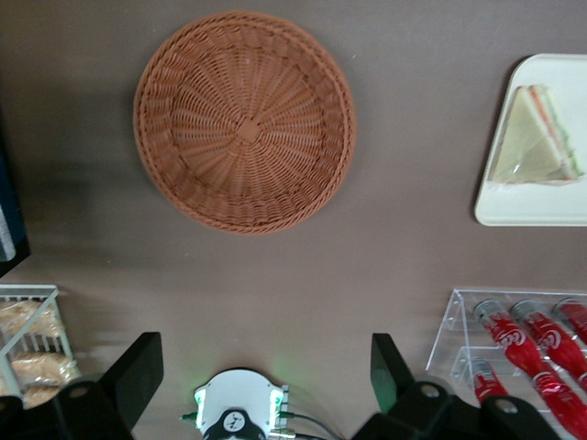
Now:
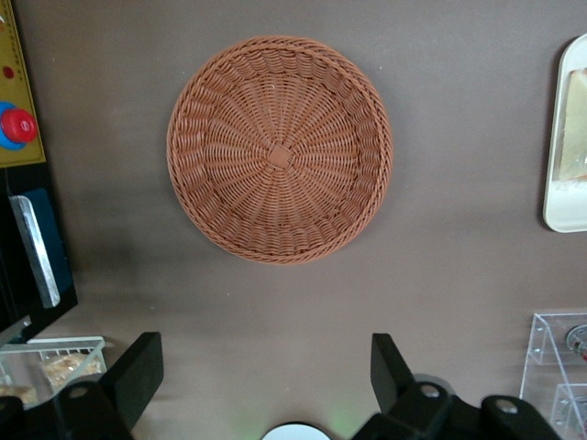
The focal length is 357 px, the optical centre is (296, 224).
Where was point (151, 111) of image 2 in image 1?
[117, 67]
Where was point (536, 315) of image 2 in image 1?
[454, 291]
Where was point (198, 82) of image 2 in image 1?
[171, 49]
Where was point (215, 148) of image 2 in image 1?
[183, 114]
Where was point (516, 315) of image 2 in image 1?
[439, 289]
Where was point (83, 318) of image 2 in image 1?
[34, 266]
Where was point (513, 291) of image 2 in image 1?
[440, 270]
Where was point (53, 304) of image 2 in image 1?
[8, 258]
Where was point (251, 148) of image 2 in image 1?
[220, 119]
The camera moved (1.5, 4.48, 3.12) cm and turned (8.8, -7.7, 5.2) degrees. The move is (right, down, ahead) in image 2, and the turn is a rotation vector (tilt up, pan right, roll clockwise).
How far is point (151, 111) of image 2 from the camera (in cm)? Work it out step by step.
Match in image 1: (117, 67)
Lens distortion: small
Corrected for the turn = (117, 67) rotated by (-8.8, 7.7, -5.2) degrees = (171, 148)
Parallax in y = 148 - 111 = 37 px
Pixels from centre = 148 - 224 = -76 px
Depth = (focal length × move down - pixels from centre × move ahead) / parallax = (357 × 4.48 - (-76) × 3.12) / 37 = (1599.36 - (-237.12)) / 37 = 1836.48 / 37 = 49.6 cm
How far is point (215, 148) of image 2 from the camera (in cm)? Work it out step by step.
Match in image 1: (183, 114)
Lens distortion: small
Corrected for the turn = (183, 114) rotated by (-8.8, 7.7, -5.2) degrees = (230, 182)
Parallax in y = 182 - 148 = 34 px
Pixels from centre = 182 - 224 = -42 px
Depth = (focal length × move down - pixels from centre × move ahead) / parallax = (357 × 4.48 - (-42) × 3.12) / 34 = (1599.36 - (-131.04)) / 34 = 1730.4 / 34 = 50.9 cm
